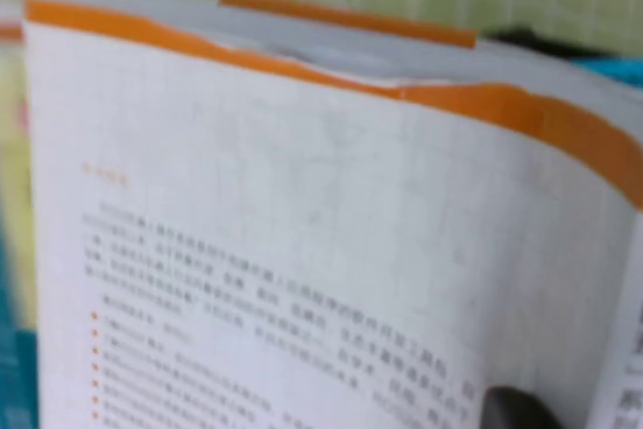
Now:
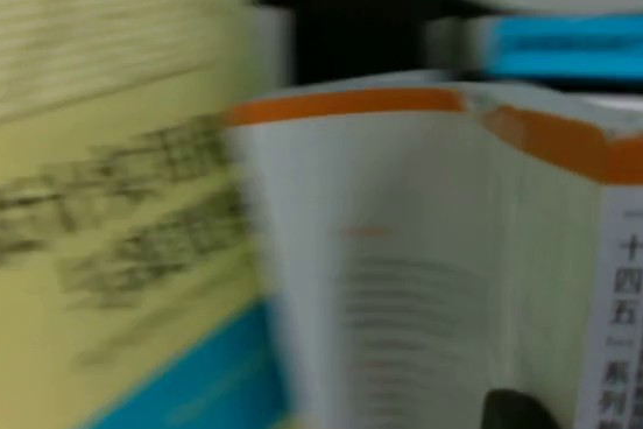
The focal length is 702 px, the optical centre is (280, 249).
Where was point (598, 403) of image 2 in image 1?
moved
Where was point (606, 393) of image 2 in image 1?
moved
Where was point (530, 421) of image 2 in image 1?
on the gripper
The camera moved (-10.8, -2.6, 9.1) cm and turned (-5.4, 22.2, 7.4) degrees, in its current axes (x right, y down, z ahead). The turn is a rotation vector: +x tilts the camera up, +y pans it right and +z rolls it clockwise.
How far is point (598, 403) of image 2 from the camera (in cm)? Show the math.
Same point in image 1: it moved, so can't triangulate
Estimated depth ≈ 9.9 cm
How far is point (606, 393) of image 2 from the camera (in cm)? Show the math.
Same point in image 1: it moved, so can't triangulate
Estimated depth ≈ 9.9 cm
